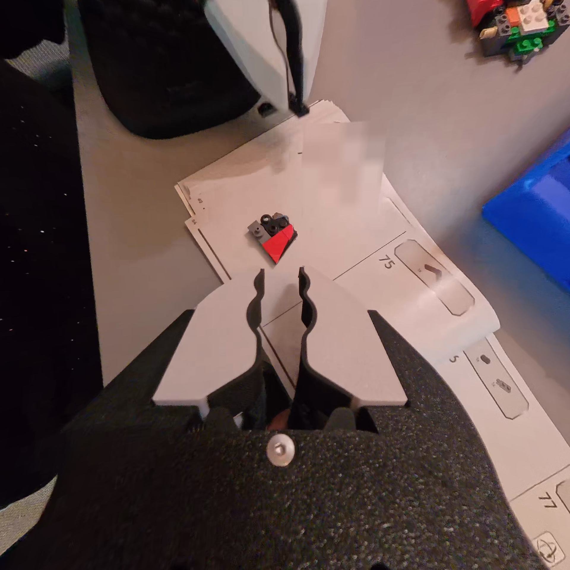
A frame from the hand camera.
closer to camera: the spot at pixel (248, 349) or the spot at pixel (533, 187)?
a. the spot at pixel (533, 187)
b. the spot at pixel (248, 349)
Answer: b
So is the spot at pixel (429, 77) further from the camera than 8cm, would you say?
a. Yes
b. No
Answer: a
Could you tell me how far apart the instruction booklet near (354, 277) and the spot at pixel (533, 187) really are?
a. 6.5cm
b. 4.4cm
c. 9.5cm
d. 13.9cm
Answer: c
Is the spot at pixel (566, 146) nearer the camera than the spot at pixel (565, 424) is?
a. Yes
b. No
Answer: a
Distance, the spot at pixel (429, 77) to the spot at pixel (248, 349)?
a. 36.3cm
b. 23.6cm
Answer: b
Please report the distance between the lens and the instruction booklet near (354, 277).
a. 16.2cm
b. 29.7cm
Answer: a
